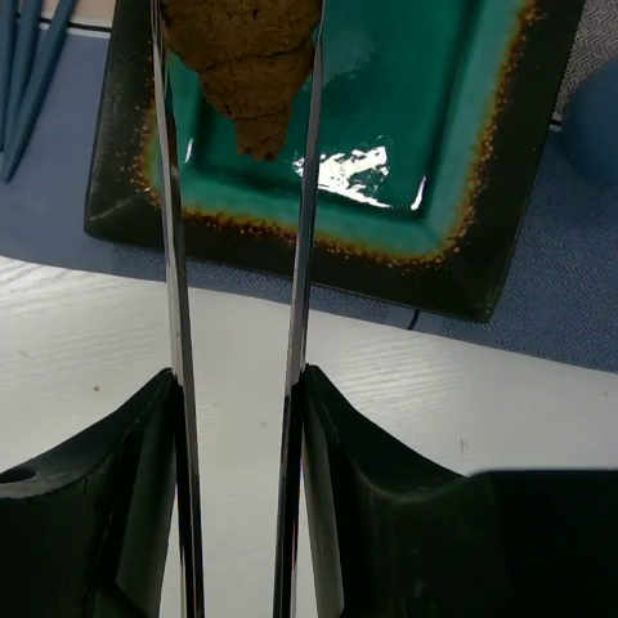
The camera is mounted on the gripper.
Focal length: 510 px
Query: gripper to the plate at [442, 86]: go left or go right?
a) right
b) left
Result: a)
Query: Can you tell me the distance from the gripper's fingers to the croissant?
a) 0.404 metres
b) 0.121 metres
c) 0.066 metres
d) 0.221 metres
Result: b)
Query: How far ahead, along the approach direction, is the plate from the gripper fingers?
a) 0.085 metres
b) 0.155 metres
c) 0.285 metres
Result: b)
